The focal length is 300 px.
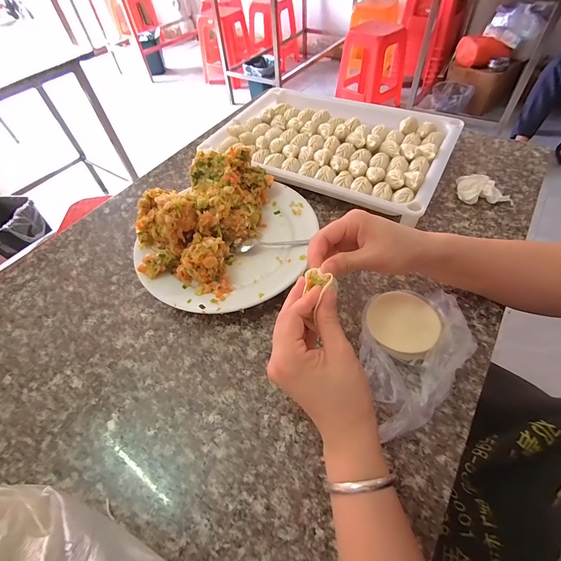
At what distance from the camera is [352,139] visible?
0.503 metres

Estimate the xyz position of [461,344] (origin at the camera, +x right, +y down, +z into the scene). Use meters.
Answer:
(0.171, 0.061, 0.288)

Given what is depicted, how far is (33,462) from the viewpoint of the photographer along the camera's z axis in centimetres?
29.0

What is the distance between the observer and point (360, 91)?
1.996 meters

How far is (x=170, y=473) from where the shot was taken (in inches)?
10.97

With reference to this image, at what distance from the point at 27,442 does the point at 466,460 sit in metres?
0.477

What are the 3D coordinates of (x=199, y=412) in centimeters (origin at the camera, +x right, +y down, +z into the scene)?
(-8.2, 13.4, 30.7)

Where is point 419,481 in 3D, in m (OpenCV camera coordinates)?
(0.119, 0.173, 0.261)

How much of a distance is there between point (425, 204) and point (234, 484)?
1.259 feet

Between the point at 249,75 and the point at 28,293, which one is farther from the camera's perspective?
the point at 249,75

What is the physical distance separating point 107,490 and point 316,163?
0.472 metres

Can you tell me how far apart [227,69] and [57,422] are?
2.524 m

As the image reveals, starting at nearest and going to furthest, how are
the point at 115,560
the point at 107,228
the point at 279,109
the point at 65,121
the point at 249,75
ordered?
the point at 115,560, the point at 107,228, the point at 279,109, the point at 65,121, the point at 249,75

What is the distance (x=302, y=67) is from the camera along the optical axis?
7.760ft

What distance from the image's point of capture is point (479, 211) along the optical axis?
1.454 ft

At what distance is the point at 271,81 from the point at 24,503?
2291mm

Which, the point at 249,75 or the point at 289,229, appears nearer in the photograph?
the point at 289,229

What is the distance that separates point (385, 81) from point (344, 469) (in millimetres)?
2564

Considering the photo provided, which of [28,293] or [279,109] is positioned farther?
[279,109]

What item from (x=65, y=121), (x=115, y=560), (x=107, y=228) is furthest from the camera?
(x=65, y=121)

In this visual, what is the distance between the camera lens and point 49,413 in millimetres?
317

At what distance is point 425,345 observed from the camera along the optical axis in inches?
12.09

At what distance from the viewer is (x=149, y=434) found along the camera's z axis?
0.981 ft
